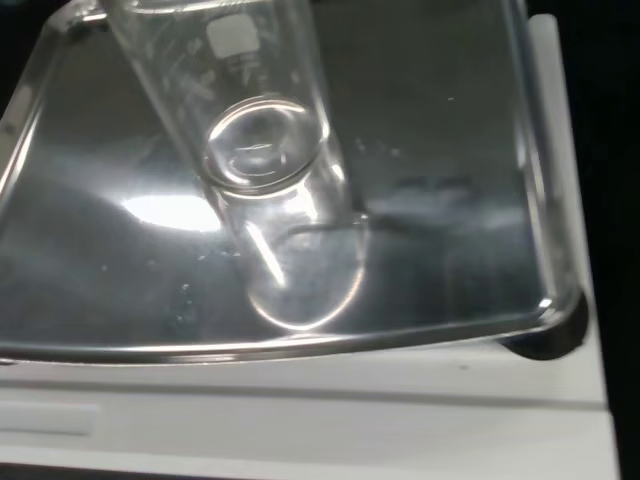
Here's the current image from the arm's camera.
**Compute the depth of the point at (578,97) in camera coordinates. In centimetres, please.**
Approximately 28.5 cm.

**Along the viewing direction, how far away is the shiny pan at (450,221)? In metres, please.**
Approximately 0.180 m.

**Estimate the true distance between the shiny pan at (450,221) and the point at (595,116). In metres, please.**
Approximately 0.139 m.

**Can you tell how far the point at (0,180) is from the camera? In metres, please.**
Approximately 0.223 m.

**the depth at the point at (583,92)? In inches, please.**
Approximately 11.3 in.

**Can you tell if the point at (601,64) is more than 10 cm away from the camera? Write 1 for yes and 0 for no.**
1

